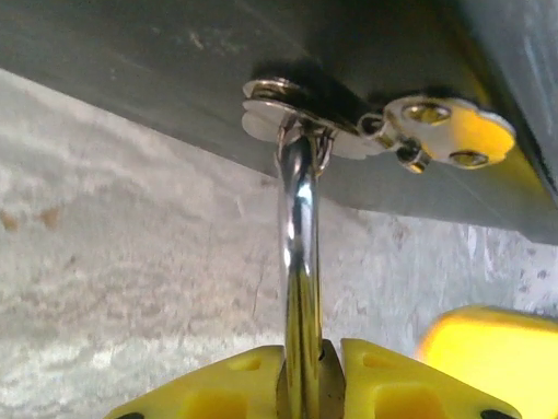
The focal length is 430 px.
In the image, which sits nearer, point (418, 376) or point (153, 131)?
point (418, 376)

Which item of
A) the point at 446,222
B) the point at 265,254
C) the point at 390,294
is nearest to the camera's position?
the point at 265,254

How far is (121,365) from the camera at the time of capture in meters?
0.115

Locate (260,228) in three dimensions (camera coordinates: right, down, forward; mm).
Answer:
(-6, 6, 150)

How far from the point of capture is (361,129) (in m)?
0.077

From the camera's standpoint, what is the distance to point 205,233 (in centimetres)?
13.1

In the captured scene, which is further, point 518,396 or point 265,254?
point 265,254

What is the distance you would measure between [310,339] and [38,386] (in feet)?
0.224

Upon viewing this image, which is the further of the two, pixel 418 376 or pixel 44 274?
pixel 44 274

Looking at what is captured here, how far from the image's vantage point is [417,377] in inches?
2.79

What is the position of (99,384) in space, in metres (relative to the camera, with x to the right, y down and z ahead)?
(-0.045, 0.044, 0.110)

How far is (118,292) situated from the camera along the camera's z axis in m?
0.111

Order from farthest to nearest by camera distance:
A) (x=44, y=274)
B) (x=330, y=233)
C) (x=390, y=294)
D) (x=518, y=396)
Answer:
(x=390, y=294)
(x=330, y=233)
(x=518, y=396)
(x=44, y=274)

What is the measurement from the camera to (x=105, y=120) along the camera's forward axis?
0.101 m

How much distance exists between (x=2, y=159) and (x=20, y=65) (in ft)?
0.062

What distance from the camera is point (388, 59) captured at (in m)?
0.057

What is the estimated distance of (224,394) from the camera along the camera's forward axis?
0.071 meters

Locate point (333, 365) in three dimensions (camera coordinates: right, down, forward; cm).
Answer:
(1.0, 2.8, 7.7)

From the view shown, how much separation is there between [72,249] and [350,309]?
141mm

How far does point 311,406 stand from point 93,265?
6.3 centimetres

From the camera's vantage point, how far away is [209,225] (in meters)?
0.131

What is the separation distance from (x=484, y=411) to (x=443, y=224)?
0.247 meters
